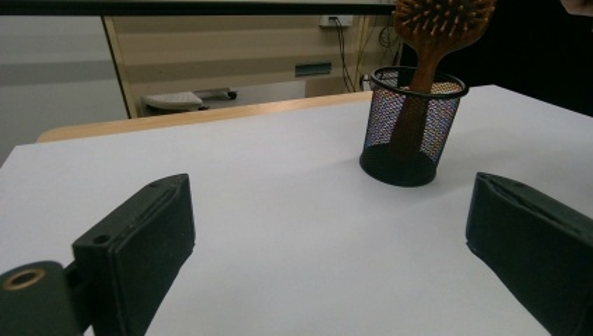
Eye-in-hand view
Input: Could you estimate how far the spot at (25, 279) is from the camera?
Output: Roughly 5.8 cm
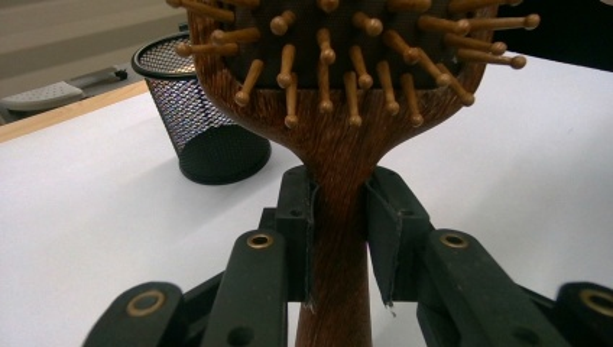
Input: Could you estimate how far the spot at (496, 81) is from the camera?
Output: Roughly 37.6 cm
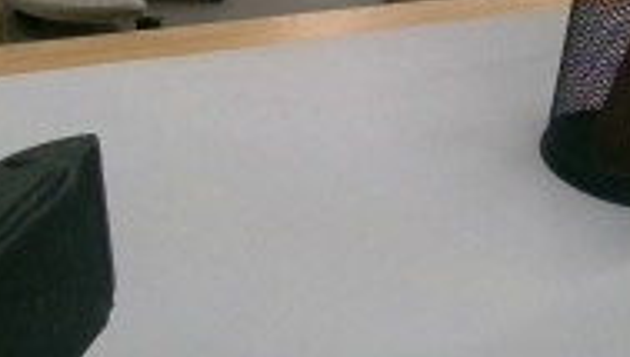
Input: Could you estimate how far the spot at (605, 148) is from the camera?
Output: Roughly 30.9 cm
